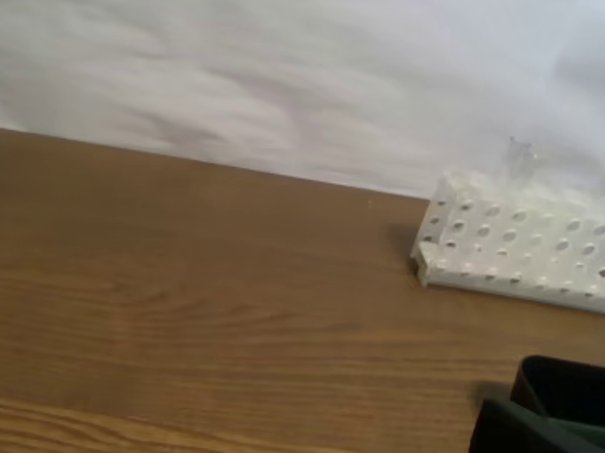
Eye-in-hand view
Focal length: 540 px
1. Not the pixel distance, the real one: how far is pixel column 125, row 22 from pixel column 307, row 39?
19.3 cm
2. Not the pixel distance, the real one: how far is pixel column 379, row 150 from pixel column 277, row 124?
12.0 cm
3. Not the pixel distance, the real one: how far is pixel column 224, row 55 from pixel column 122, row 107?
13.1 cm
4. Need depth of pixel column 122, row 107 from the camera.
59.5 cm
